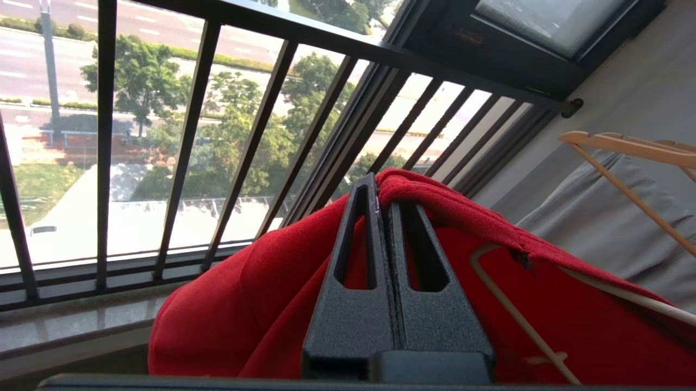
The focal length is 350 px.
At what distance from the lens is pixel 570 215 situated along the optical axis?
2.611 feet

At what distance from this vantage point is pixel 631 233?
2.383ft

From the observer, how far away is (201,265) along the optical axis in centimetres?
110.1

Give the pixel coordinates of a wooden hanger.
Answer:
(625, 146)

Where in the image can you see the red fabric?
[451,211]

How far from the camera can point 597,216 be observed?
771 mm

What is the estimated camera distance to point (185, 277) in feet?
3.44

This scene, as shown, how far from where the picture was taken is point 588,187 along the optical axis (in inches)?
30.88

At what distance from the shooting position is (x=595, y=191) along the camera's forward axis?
0.77m

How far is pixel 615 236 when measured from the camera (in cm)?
74.4
